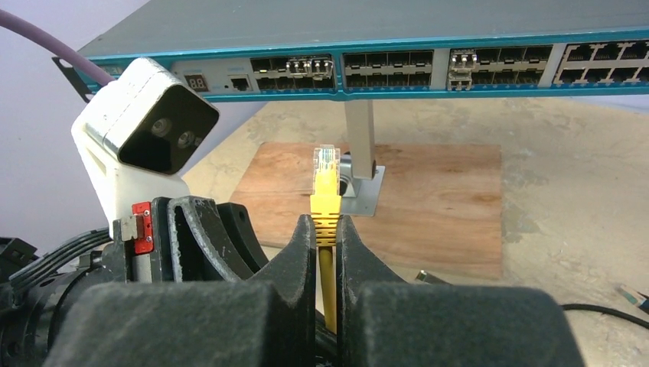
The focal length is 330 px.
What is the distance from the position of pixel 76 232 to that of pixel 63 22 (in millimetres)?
356

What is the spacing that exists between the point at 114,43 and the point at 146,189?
0.640 feet

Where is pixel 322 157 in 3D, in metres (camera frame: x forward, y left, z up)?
(0.153, 0.004, 0.014)

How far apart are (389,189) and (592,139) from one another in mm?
308

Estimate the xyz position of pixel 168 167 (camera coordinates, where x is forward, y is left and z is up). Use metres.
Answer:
(0.160, 0.078, 0.010)

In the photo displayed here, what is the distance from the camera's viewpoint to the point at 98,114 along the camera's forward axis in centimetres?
13.4

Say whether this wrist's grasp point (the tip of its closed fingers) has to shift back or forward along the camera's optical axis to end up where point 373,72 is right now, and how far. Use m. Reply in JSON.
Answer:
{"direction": "forward", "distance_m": 0.076}

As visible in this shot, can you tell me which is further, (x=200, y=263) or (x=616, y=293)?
(x=616, y=293)

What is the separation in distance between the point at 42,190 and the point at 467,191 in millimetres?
680

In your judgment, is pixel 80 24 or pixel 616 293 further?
pixel 80 24

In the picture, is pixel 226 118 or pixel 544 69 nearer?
pixel 544 69

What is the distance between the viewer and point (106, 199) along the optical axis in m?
0.129

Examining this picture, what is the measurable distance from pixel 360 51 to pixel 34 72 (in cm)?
53.9

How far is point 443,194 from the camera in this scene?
0.480 metres

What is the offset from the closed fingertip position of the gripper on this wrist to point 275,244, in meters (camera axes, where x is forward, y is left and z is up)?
(0.363, 0.083, -0.060)

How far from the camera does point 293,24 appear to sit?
245mm

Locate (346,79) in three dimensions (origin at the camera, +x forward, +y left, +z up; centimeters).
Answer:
(23.4, -1.1, 7.6)

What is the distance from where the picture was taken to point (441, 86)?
22.6 cm

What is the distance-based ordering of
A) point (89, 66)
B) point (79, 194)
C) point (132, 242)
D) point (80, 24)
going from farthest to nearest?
1. point (79, 194)
2. point (80, 24)
3. point (89, 66)
4. point (132, 242)

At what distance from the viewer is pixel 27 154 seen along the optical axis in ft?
1.688

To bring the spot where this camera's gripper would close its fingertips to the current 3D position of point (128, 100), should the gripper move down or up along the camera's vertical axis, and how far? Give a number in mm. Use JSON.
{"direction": "up", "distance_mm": 62}

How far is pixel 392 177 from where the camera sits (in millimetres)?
527

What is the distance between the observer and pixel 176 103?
0.463 ft

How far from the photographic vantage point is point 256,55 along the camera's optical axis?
0.228m

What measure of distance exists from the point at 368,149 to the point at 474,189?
16.7 centimetres

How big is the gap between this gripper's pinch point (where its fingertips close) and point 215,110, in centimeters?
8.6

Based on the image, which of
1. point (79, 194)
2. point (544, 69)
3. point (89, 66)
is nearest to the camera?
point (89, 66)
